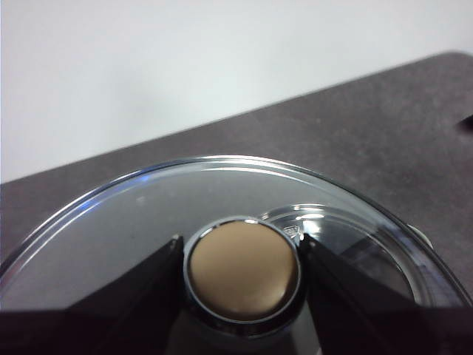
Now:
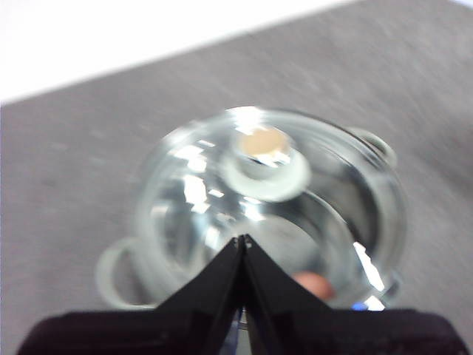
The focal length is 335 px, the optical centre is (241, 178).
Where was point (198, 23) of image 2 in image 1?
[257, 87]
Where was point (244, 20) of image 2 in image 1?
[298, 83]
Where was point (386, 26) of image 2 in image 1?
[433, 93]
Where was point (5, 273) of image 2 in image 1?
hidden
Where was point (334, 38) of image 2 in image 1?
[382, 105]
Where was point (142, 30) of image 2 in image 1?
[209, 95]
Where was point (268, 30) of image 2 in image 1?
[320, 93]
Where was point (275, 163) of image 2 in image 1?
hidden
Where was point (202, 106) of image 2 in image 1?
hidden
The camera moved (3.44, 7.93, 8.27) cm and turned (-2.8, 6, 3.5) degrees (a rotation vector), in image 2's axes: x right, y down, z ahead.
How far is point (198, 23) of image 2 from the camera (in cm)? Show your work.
Match in image 1: (257, 87)
Lens distortion: small
With the camera's turn undone = (257, 87) rotated by (2.8, -6, -3.5) degrees = (216, 69)
Disparity in y = 69 - 23 = 46 px
Pixels from centre = 69 - 178 = -109 px
Depth = (focal length × move down - pixels from centre × move ahead) / disparity = (335 × 7.93 - (-109) × 8.27) / 46 = (2656.55 - (-901.43)) / 46 = 3557.98 / 46 = 77.3 cm
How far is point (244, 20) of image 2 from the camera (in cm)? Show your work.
Match in image 1: (298, 83)
Lens distortion: small
With the camera's turn undone = (298, 83) rotated by (2.8, -6, -3.5) degrees = (257, 64)
Disparity in y = 64 - 20 = 44 px
Pixels from centre = 64 - 178 = -114 px
Depth = (focal length × move down - pixels from centre × move ahead) / disparity = (335 × 7.93 - (-114) × 8.27) / 44 = (2656.55 - (-942.78)) / 44 = 3599.33 / 44 = 81.8 cm
